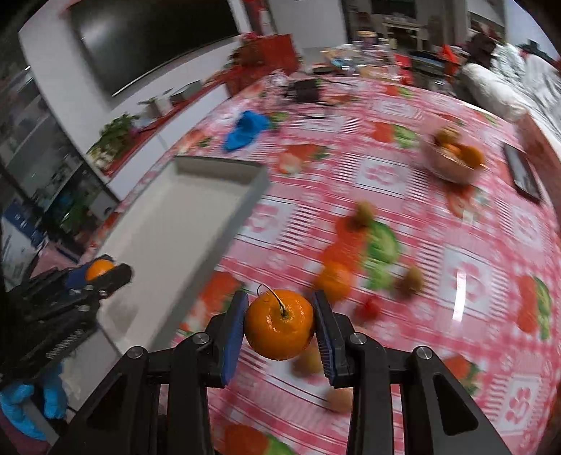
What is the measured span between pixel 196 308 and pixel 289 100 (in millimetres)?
496

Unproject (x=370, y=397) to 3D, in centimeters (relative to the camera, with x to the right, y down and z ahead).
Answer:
(2.4, 4.5, 4.3)

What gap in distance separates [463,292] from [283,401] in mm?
201

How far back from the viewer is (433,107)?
1.232 ft

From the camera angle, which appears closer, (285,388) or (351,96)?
(285,388)

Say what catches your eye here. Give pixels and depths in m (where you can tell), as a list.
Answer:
- small red fruit (368, 308): 0.167 m
- tray (219, 172): 0.334 m
- dark phone-like slab (522, 172)
- bowl (450, 172): 0.225 m

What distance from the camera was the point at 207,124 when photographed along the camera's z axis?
437 mm

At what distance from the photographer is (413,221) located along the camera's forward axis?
223 millimetres

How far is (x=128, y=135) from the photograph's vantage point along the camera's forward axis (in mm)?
1304

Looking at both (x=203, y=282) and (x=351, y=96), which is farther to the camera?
(x=351, y=96)

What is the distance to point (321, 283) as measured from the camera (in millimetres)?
179

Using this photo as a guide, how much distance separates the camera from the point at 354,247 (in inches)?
8.72

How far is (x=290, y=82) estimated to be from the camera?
455mm

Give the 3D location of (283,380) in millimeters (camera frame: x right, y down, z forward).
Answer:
(2, 131, 158)

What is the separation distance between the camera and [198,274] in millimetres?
211

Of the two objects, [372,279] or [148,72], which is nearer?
[372,279]

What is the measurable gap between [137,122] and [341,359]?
81.03 inches

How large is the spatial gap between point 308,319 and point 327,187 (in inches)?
8.36
